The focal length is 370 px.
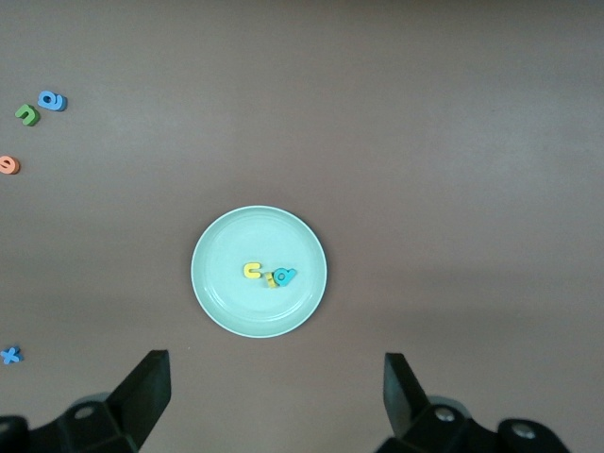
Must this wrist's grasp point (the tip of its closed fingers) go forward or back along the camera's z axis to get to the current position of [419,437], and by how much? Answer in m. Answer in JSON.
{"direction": "back", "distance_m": 0.069}

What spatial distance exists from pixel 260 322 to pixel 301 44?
41.2 cm

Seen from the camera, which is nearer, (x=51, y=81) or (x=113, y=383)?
(x=51, y=81)

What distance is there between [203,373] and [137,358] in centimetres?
10.8

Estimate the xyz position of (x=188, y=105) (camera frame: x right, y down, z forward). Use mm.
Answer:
(-169, -178, 528)

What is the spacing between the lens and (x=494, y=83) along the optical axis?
1.718ft

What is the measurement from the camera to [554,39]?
20.35 inches

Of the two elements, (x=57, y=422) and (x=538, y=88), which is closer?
(x=57, y=422)

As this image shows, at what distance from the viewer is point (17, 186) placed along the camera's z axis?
0.542 m

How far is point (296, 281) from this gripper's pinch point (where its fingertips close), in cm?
39.1

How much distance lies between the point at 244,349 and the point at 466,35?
1.876 feet

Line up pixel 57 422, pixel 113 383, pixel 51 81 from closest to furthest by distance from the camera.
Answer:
pixel 57 422, pixel 51 81, pixel 113 383

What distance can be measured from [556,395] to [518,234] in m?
0.272

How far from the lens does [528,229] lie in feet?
1.803

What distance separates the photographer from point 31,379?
0.582 m

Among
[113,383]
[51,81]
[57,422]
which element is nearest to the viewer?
[57,422]

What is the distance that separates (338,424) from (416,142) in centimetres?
45.9

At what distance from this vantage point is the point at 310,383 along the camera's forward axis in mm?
580

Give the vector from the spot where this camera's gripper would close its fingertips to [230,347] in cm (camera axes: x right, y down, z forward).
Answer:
(-10.5, 12.9, 41.0)

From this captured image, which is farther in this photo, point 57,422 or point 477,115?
point 477,115

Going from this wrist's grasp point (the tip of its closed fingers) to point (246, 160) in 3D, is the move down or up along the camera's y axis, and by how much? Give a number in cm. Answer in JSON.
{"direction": "up", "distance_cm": 15.8}

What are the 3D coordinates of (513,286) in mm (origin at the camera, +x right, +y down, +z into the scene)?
(323, 90, 560)

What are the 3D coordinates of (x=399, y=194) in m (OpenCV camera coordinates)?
(0.142, -0.049, 0.543)

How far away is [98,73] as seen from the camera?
1.714 feet

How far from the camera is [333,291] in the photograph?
0.562m

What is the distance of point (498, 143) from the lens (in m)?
0.534

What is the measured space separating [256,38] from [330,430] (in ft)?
2.015
